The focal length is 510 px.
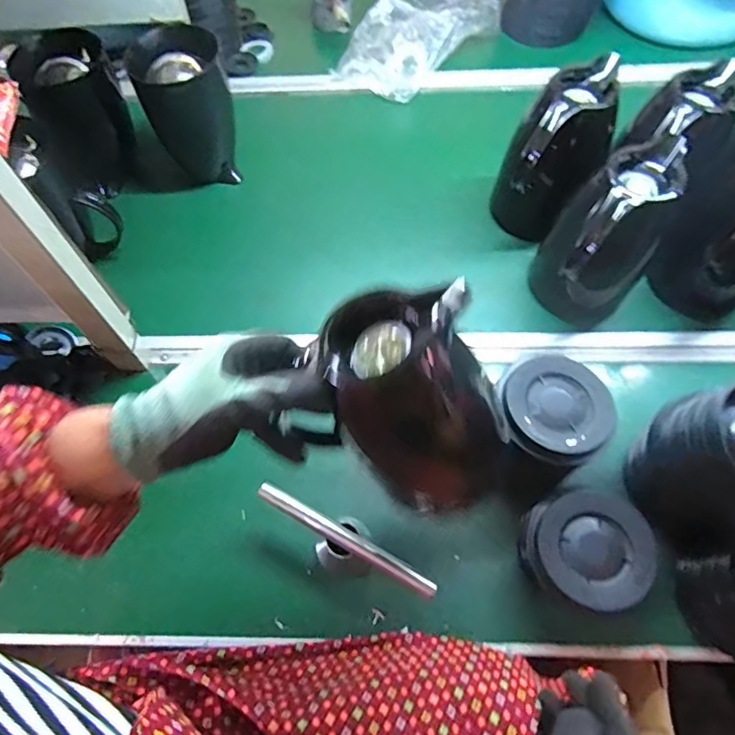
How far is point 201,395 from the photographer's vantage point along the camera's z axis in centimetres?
31.2

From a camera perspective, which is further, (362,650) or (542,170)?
(542,170)

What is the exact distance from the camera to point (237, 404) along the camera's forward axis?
12.30 inches

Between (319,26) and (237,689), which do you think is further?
(319,26)

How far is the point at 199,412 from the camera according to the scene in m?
0.31

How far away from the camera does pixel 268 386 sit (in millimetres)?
319

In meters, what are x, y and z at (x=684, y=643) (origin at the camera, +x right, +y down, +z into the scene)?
(0.316, 0.278, 0.528)

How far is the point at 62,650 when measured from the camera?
49.6 cm

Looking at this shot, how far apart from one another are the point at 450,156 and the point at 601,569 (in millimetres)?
638

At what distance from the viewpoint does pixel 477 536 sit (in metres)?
0.57

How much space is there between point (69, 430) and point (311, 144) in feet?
2.23

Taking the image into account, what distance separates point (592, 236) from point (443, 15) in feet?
1.93

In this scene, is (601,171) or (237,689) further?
(601,171)

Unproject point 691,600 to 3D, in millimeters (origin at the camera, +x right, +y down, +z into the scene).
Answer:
(320, 232, 524)

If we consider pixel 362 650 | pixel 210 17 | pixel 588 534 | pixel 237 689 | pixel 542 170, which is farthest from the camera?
pixel 210 17

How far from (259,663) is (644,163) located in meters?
0.65

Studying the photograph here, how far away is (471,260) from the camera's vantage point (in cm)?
76.6

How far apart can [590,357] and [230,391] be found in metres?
0.53

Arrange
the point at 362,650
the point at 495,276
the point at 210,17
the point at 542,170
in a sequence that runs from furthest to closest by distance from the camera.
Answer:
the point at 210,17
the point at 495,276
the point at 542,170
the point at 362,650

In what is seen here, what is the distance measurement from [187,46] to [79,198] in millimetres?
272

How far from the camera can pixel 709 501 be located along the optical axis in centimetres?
72.8

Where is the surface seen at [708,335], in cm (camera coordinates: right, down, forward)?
(44.1, -4.1, 69.8)

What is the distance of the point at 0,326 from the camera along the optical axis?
2.065 ft
